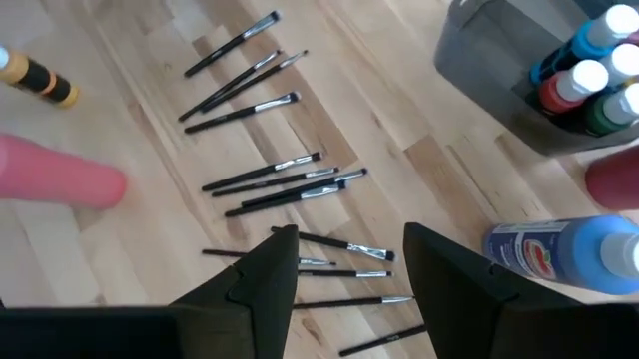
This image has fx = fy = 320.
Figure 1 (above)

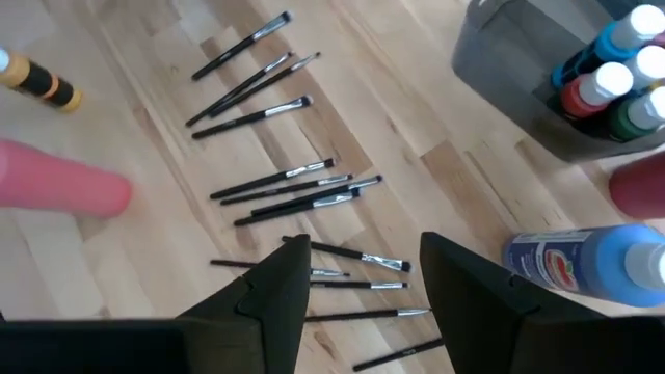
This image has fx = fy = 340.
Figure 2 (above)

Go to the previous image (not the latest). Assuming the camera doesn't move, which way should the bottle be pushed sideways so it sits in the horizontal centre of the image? right
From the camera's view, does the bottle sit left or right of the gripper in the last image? left
